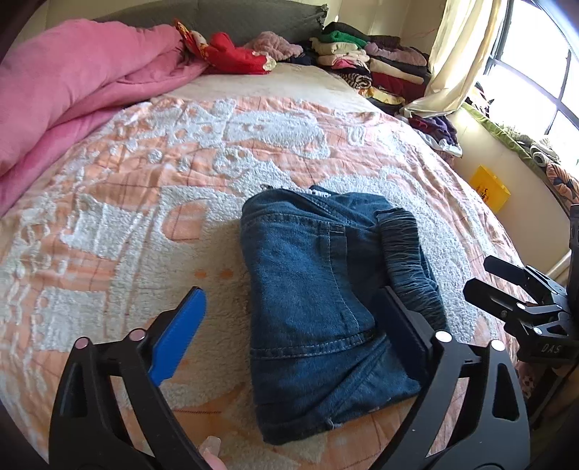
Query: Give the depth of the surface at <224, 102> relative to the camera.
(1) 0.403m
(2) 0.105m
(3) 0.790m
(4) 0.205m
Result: (1) 0.403m
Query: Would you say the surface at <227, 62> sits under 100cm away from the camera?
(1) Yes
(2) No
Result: (1) Yes
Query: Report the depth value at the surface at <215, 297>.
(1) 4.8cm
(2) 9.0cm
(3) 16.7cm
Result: (3) 16.7cm
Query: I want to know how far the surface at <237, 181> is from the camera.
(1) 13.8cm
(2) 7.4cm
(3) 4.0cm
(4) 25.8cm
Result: (4) 25.8cm
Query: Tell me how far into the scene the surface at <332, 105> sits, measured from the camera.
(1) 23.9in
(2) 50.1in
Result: (1) 23.9in
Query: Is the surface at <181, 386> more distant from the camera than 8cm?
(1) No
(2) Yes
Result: (2) Yes
